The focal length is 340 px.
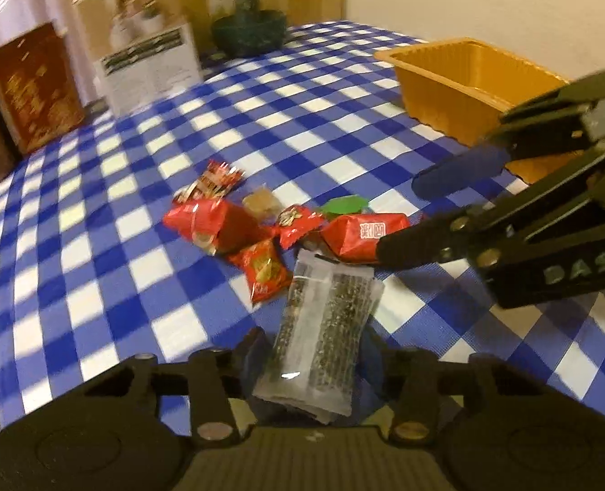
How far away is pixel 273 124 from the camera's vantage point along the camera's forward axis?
12.70 inches

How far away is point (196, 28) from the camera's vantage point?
0.480 metres

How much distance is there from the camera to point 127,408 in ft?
0.202

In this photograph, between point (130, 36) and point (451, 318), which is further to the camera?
point (130, 36)

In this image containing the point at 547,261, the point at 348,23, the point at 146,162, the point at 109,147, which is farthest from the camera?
the point at 348,23

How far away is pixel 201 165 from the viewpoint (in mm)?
288

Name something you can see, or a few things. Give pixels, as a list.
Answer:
- clear crinkly seaweed packet (324,323)

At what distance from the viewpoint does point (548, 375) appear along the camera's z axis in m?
0.140

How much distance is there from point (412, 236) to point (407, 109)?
0.232 meters

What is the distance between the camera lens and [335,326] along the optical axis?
15.0 centimetres

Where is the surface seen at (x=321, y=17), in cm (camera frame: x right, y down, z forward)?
(3.8, -49.6, 61.4)

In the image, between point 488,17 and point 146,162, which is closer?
point 146,162

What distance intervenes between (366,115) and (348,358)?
10.40 inches

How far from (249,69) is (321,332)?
0.418 m

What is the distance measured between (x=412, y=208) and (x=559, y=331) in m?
0.134

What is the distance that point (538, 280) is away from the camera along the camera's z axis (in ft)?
0.250

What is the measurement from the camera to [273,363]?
0.139 m

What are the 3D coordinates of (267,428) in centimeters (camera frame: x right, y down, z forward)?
(-0.7, 3.7, 6.1)
